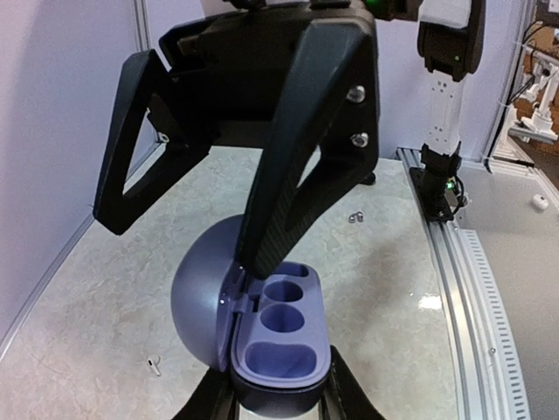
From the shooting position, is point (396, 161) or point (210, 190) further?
point (396, 161)

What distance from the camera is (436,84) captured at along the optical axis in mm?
415

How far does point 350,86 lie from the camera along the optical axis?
8.1 centimetres

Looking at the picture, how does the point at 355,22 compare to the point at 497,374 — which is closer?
the point at 355,22

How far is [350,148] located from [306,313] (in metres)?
0.06

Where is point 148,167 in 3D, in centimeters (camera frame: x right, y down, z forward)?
(-34.6, -10.3, 74.5)

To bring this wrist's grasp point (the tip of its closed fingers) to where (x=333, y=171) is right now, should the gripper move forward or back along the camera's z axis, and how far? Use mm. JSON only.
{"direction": "forward", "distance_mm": 20}

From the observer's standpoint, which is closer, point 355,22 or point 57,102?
point 355,22

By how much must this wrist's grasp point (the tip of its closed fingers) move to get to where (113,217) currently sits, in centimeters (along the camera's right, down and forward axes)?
(-6.7, -4.8, 1.6)

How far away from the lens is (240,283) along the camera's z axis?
0.09m

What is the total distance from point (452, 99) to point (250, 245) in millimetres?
490

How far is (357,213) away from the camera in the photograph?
59.0 cm

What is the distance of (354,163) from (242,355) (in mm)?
81

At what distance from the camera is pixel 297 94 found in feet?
0.26

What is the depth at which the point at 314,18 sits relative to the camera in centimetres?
8.7

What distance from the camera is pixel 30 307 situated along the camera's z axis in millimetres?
394

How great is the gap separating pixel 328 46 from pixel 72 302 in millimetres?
546

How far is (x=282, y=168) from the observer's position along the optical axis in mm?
76

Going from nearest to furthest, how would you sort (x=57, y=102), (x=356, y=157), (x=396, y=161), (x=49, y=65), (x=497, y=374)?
(x=356, y=157) < (x=497, y=374) < (x=49, y=65) < (x=57, y=102) < (x=396, y=161)

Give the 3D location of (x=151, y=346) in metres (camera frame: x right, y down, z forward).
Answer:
(-0.181, 0.203, 0.370)

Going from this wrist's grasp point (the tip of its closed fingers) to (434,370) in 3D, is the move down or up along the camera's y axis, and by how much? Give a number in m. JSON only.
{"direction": "down", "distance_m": 0.177}

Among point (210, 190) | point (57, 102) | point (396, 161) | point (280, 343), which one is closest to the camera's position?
point (280, 343)

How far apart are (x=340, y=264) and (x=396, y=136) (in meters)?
0.49

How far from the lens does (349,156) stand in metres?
0.12

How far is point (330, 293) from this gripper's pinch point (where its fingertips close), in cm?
37.4

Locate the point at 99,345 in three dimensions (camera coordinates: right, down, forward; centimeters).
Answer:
(-27.0, 21.0, 36.2)

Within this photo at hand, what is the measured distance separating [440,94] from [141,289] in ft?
1.96
